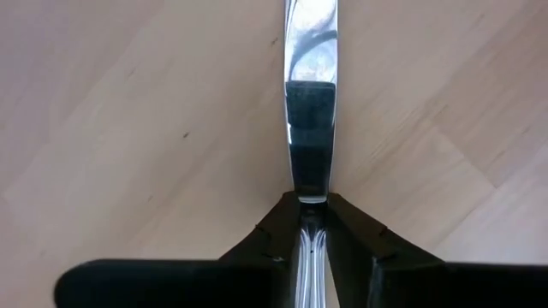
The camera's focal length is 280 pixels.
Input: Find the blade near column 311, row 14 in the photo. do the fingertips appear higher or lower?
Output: Lower.
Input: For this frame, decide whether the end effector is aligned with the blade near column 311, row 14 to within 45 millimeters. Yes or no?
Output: No.
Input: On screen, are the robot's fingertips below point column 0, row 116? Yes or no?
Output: Yes.
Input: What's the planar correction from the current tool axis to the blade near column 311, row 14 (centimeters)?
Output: Right by 0.2 centimeters, up by 6.9 centimeters.
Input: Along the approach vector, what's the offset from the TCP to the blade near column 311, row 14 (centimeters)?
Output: 0.8 centimeters.
